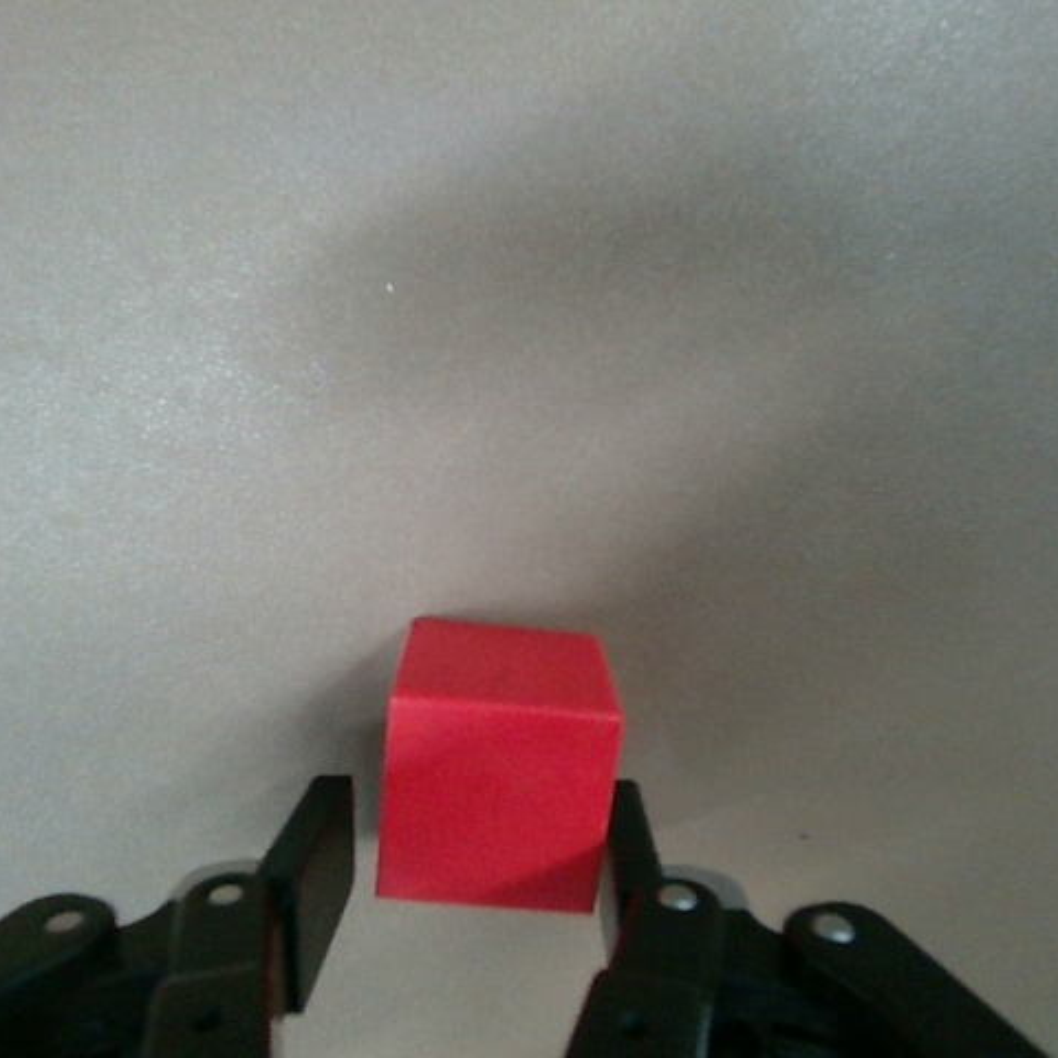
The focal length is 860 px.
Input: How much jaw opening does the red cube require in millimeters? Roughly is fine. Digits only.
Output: 36
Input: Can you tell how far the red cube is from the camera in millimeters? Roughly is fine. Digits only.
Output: 130
